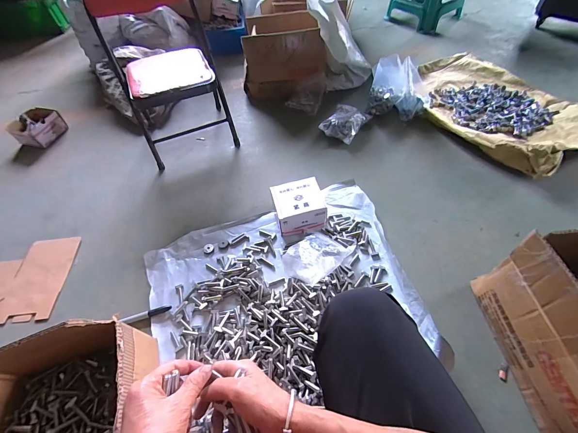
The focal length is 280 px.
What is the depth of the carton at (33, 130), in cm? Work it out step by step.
Edge pixels: (19, 143), (58, 111)
Physical size: about 21.9 cm
Apparent size = sqrt((58 - 19)^2 + (143 - 111)^2) = 50 px
Depth = focal length * physical size / apparent size = 280 * 21.9 / 50 = 122.6 cm
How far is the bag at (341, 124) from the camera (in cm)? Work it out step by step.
Edge pixels: (356, 107), (330, 137)
Physical size: about 15.5 cm
Apparent size = sqrt((356 - 330)^2 + (137 - 107)^2) = 40 px
Depth = focal length * physical size / apparent size = 280 * 15.5 / 40 = 108.5 cm
